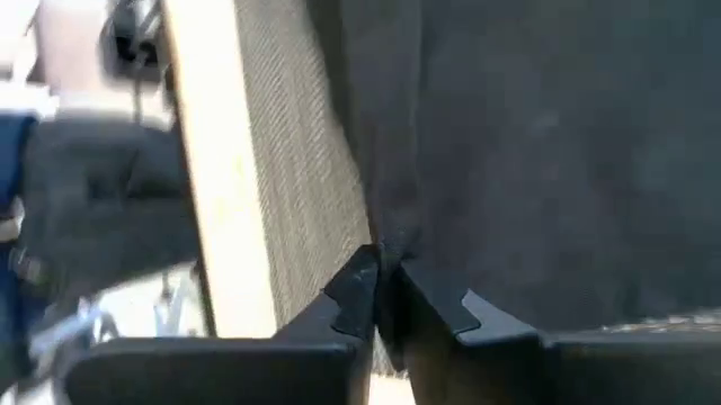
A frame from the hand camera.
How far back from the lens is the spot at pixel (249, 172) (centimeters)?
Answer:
about 28.5cm
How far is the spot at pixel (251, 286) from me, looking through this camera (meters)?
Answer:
about 0.289m
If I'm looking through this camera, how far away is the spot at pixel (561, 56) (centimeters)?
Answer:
about 15.4cm
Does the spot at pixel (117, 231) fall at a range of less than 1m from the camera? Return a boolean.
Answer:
true
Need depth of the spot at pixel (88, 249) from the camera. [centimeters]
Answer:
about 67.2cm
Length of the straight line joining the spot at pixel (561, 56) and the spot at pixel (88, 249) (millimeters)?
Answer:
about 792mm
